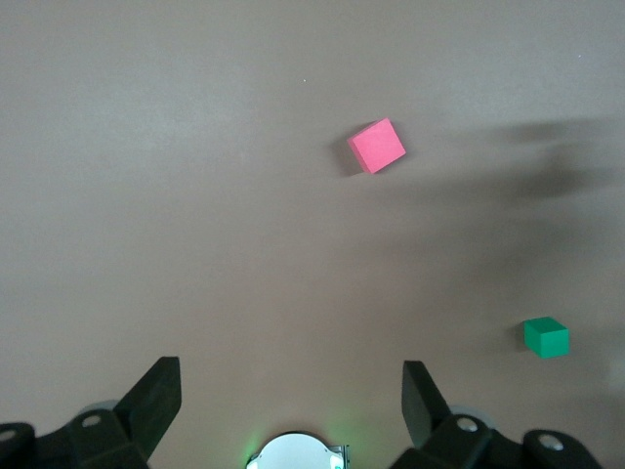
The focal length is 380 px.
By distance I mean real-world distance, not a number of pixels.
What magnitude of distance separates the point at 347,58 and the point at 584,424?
830 mm

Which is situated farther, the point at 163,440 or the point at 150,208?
the point at 163,440

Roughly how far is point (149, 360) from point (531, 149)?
0.750 metres

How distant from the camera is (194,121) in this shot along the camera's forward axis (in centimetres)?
58.4

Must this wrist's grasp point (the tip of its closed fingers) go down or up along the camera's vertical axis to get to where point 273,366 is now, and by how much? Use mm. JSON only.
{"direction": "down", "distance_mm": 171}

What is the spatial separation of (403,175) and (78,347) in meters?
0.636

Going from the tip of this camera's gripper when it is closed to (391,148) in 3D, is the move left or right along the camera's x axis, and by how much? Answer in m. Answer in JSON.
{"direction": "right", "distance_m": 0.120}

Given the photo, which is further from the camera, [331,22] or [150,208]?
[150,208]

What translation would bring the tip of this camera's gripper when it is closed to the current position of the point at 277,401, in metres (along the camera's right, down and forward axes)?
(-0.060, 0.241, 0.541)

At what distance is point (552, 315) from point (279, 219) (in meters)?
0.529

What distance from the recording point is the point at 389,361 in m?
0.697

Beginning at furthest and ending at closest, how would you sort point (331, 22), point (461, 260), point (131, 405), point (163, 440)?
1. point (163, 440)
2. point (461, 260)
3. point (331, 22)
4. point (131, 405)

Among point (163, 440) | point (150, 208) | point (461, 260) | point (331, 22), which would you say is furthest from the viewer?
point (163, 440)

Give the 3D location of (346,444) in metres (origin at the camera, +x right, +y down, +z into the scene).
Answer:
(0.060, 0.401, 0.734)

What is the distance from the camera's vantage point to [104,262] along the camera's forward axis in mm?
628

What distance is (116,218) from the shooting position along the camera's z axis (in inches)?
24.11

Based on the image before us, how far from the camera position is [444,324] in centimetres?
68.6

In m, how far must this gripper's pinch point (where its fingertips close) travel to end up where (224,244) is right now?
0.491

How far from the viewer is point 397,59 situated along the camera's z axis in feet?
1.894

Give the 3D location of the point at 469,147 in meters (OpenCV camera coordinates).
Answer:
(0.250, -0.149, 0.614)

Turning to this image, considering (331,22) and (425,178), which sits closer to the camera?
(331,22)

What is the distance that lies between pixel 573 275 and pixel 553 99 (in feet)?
1.018

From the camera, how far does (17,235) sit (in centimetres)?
61.1

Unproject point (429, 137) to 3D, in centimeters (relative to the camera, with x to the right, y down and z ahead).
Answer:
(18.3, -16.3, 60.7)

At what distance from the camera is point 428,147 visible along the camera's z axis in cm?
61.1

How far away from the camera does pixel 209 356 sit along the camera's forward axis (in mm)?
677

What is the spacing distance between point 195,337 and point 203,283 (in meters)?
0.102
